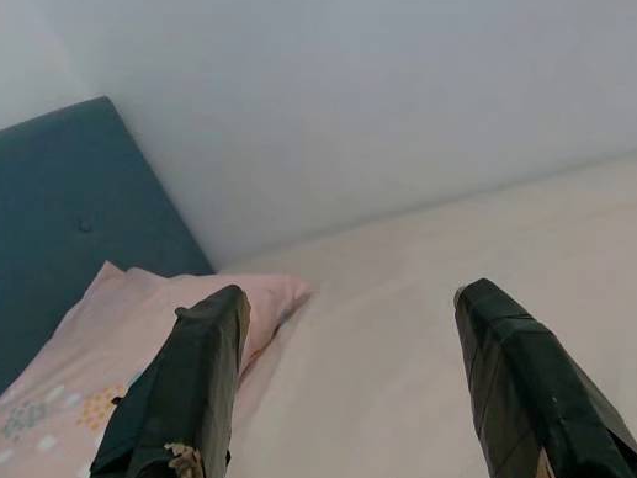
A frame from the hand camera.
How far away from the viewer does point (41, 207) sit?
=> 0.84 meters
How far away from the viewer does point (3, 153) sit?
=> 0.82 meters
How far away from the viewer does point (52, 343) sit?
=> 0.70 meters
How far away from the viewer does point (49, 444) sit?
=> 0.50 meters
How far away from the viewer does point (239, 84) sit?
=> 0.89 meters
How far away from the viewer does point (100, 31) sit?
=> 0.94 meters
